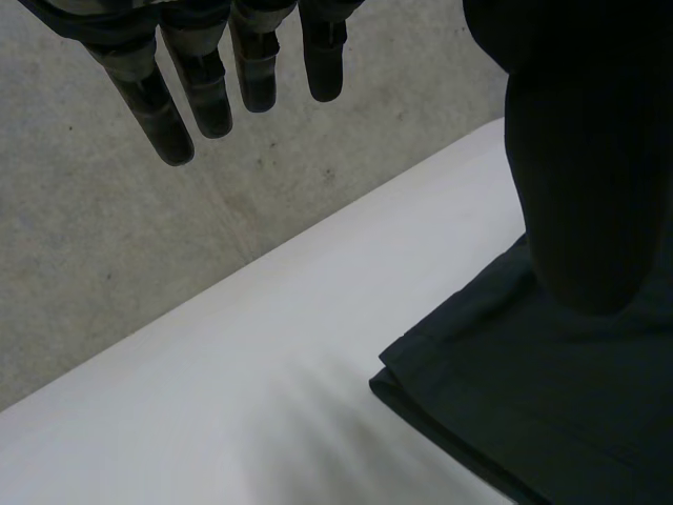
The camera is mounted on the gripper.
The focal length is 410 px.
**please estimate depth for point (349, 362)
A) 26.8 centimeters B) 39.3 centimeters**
B

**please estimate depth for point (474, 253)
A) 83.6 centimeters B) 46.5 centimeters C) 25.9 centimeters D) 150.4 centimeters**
B

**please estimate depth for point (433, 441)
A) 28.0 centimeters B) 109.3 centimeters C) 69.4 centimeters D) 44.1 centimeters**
A

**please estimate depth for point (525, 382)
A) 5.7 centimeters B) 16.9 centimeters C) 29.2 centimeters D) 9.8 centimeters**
C

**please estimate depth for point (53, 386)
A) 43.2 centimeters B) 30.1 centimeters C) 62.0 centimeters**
C

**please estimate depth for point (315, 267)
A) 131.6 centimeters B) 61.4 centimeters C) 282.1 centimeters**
B

